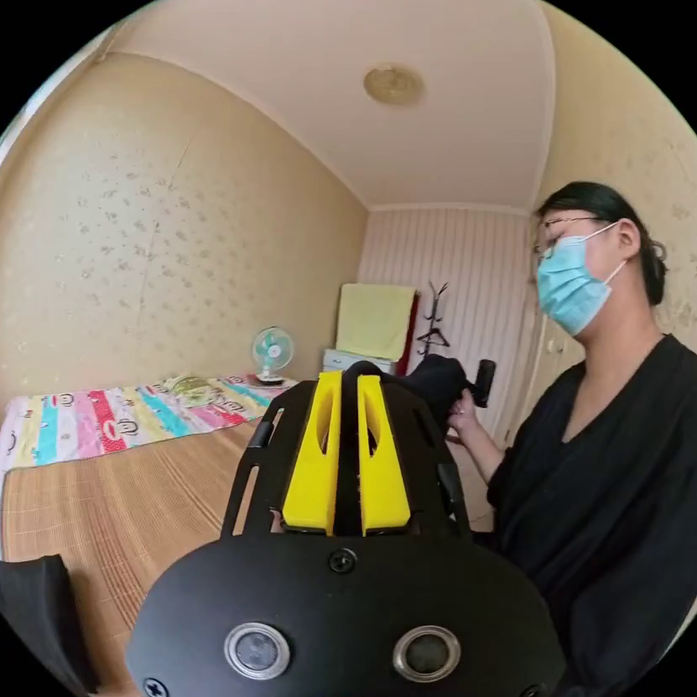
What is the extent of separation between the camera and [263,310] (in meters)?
2.150

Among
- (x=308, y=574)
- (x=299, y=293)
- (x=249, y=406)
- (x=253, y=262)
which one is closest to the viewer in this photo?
(x=308, y=574)

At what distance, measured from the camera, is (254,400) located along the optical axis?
4.997 feet

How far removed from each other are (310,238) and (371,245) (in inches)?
45.43

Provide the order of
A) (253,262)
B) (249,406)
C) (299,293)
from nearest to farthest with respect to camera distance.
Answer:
(249,406), (253,262), (299,293)

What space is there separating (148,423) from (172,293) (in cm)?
97.2

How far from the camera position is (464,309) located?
2756 millimetres

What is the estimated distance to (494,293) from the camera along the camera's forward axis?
8.578ft

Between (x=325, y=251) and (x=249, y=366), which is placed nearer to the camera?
(x=249, y=366)

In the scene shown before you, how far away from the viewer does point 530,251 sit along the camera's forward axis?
2.424m

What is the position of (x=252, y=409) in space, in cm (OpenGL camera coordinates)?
(-59.4, -36.7, -136.4)

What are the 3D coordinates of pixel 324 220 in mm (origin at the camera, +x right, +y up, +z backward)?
(-292, 1546, -2648)

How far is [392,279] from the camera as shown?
3.177 m

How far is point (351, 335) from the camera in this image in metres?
2.995

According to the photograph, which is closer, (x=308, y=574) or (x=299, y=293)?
(x=308, y=574)

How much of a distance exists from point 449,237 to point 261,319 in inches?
102.52

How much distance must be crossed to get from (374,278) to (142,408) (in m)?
3.030

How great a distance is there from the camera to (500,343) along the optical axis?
2.551 metres

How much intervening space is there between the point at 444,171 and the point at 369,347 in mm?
2394

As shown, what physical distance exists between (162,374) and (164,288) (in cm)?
60.9

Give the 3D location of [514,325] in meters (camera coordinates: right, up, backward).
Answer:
(2.022, 0.337, -2.487)

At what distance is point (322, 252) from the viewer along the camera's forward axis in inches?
107.23

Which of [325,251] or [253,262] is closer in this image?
[253,262]
